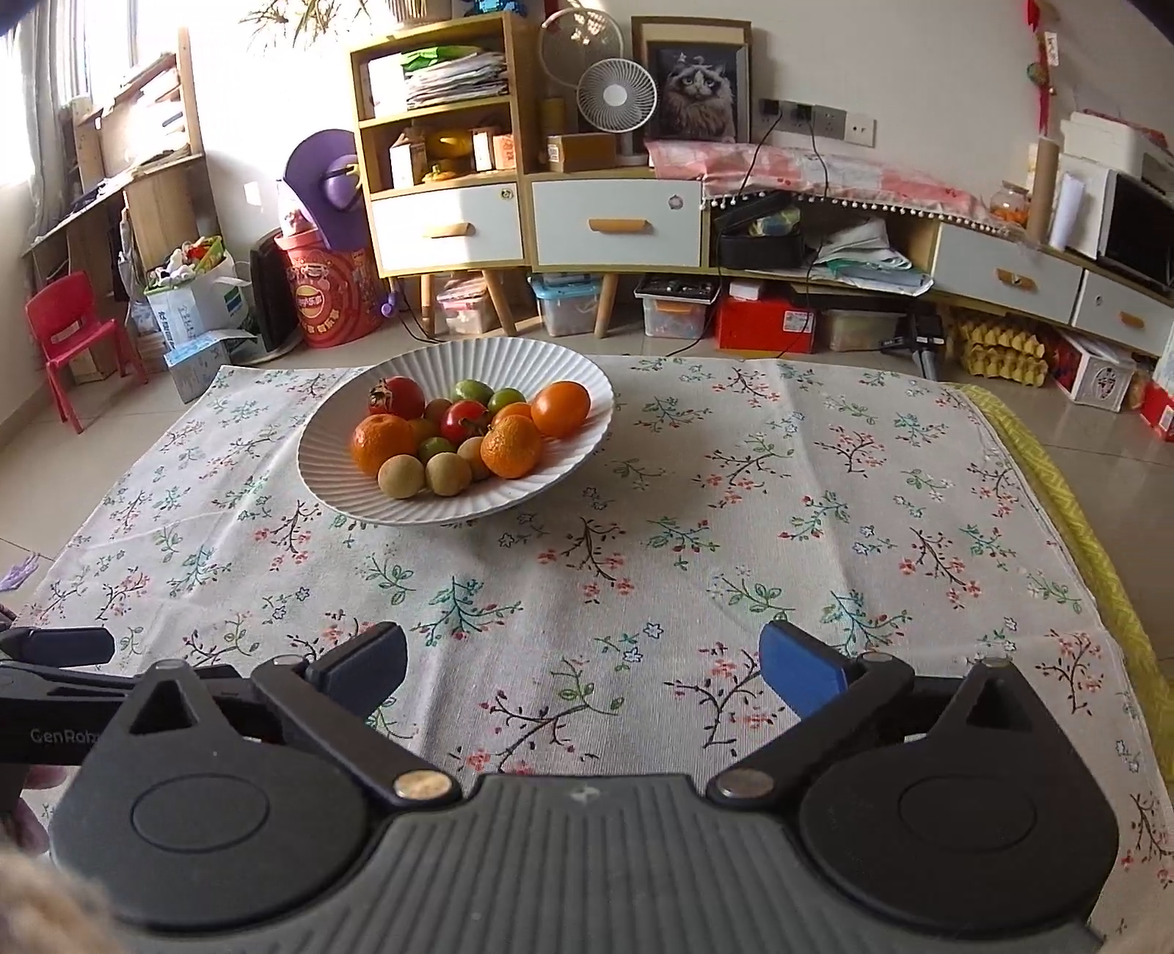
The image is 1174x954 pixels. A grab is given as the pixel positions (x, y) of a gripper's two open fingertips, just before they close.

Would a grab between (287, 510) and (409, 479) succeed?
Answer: Yes

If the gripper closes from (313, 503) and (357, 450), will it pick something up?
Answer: No

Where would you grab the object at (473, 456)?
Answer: [[299, 489], [377, 467]]

